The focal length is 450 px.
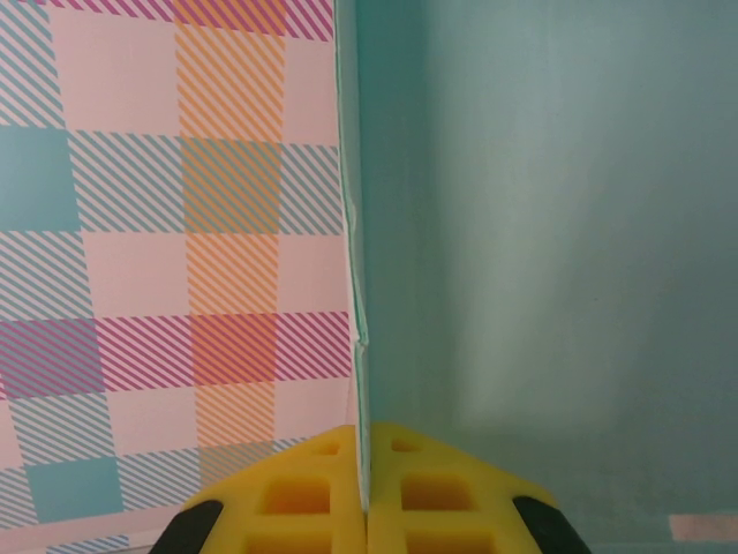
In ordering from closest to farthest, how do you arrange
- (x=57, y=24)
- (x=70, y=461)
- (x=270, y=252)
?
(x=57, y=24), (x=270, y=252), (x=70, y=461)

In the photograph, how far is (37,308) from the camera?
416 mm

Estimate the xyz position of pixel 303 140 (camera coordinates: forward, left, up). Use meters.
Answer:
(0.415, 0.054, 0.127)

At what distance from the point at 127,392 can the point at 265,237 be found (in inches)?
8.84

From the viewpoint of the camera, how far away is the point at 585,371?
0.12 meters

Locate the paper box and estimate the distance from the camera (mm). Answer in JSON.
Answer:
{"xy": [542, 230], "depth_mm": 121}

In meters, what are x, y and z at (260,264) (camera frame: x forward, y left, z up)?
(0.453, 0.102, 0.014)

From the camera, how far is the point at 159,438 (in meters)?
0.51

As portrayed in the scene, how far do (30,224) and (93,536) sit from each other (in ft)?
1.28

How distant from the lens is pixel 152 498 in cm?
53.8

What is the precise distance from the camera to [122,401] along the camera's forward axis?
476mm

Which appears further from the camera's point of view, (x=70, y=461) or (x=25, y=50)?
(x=70, y=461)

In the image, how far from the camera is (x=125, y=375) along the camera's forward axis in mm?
465

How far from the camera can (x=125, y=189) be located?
39.5 cm

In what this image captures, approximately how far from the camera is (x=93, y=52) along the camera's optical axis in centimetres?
35.0

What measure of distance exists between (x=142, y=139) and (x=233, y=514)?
15.52 inches

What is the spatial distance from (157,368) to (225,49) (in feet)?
1.04

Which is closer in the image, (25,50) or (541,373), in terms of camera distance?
(541,373)
